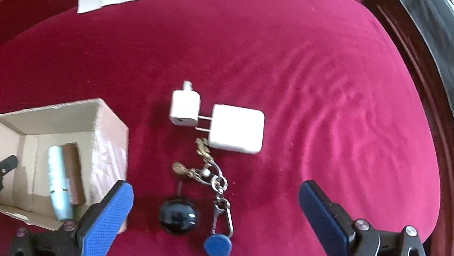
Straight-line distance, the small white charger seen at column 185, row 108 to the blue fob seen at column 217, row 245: 14 centimetres.
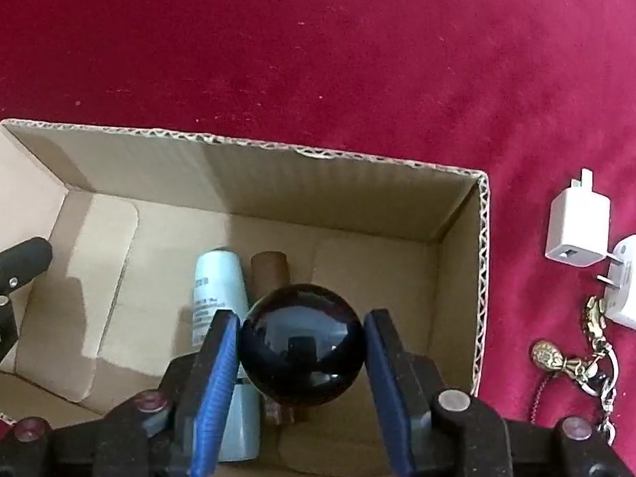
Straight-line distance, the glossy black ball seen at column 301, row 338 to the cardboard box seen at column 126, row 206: 14 centimetres.
